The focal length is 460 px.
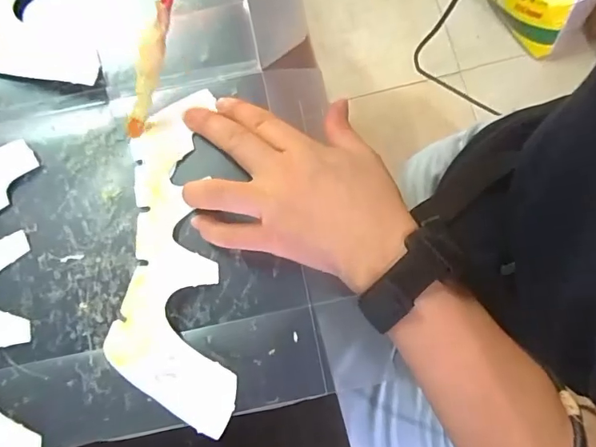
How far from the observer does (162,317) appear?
0.933 feet

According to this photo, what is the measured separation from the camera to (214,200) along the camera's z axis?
0.271 metres

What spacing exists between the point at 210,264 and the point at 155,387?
81 millimetres

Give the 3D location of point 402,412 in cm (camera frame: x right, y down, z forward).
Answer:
(9.3, 16.9, 40.0)

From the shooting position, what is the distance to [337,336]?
418 millimetres

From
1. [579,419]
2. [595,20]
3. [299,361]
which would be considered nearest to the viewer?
[579,419]

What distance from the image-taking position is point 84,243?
30.6 cm

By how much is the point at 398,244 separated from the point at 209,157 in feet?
0.465

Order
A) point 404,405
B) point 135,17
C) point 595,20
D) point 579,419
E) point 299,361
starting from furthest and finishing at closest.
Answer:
point 595,20, point 404,405, point 135,17, point 299,361, point 579,419

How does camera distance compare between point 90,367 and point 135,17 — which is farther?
point 135,17

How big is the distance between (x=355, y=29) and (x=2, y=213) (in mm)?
1018

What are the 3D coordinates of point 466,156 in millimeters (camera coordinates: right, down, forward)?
(146, -57, 398)

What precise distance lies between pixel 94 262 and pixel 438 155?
32.3 cm

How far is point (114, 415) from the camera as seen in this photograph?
0.904 feet

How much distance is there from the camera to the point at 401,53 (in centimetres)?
115.9

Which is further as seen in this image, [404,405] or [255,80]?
[404,405]

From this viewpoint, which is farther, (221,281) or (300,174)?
(221,281)

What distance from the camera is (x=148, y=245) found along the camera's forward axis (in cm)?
30.1

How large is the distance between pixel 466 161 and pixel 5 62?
35.1cm

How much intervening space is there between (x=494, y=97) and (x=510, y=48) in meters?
0.117

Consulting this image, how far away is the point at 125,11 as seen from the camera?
0.357m

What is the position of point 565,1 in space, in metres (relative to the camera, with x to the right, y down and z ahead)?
(0.572, -0.473, 1.002)

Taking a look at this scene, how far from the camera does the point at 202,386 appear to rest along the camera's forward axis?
0.272 m
